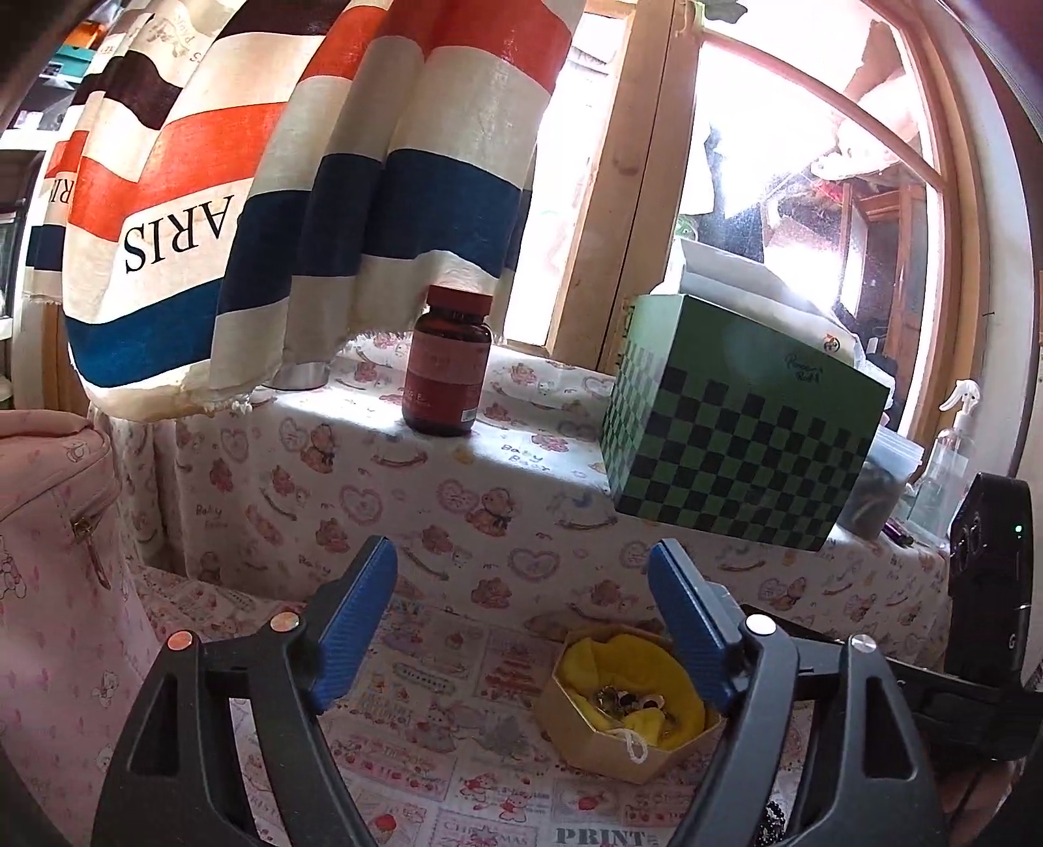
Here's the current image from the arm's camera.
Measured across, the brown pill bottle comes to 2.1 inches.
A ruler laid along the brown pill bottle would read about 4.0 inches.
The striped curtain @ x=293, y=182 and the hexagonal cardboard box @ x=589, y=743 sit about 13.7 inches from each other.
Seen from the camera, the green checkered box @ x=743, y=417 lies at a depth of 8.1 inches.
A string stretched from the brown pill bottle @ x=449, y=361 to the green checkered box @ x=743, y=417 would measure 7.4 inches.
